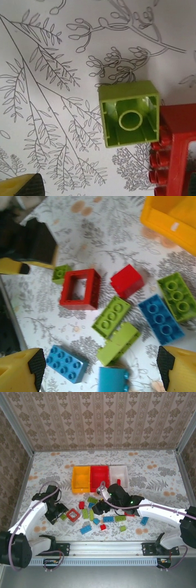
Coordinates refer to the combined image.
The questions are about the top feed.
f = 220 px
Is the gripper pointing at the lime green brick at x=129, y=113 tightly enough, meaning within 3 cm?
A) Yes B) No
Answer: A)
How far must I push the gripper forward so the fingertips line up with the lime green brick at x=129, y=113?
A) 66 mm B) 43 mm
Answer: B)
